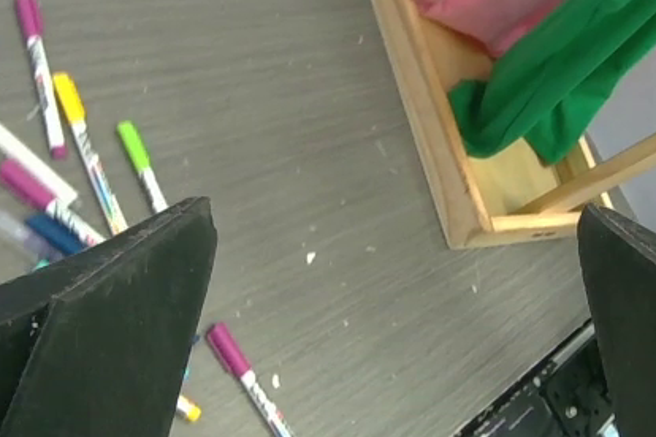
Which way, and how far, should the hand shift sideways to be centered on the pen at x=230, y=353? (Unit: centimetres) 12.5 cm left
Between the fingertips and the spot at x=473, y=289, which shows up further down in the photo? the spot at x=473, y=289
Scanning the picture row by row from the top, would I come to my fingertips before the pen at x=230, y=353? yes
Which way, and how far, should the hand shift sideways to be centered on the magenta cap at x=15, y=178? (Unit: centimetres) 26.3 cm left
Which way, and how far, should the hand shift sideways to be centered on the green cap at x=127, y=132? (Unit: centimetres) 21.3 cm left
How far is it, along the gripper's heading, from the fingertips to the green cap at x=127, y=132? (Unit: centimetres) 22.8 cm
